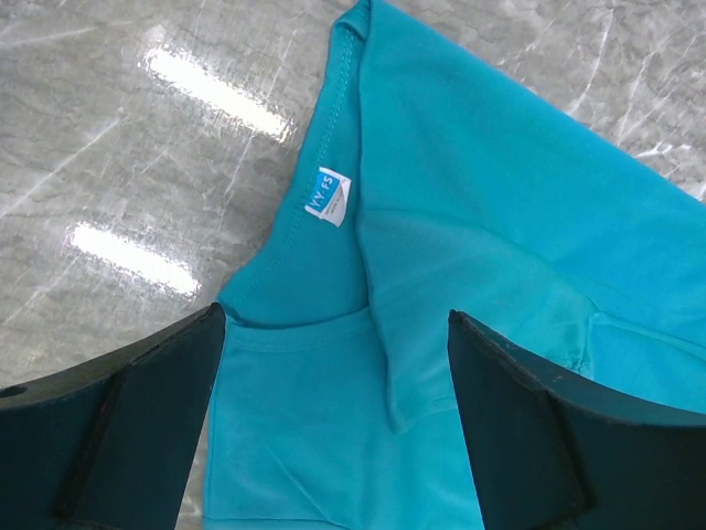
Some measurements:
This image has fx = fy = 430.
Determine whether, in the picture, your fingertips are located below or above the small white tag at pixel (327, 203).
below

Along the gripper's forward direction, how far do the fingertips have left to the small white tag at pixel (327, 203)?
3.8 inches

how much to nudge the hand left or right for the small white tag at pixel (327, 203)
0.3 inches left

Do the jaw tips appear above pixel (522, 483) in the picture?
yes

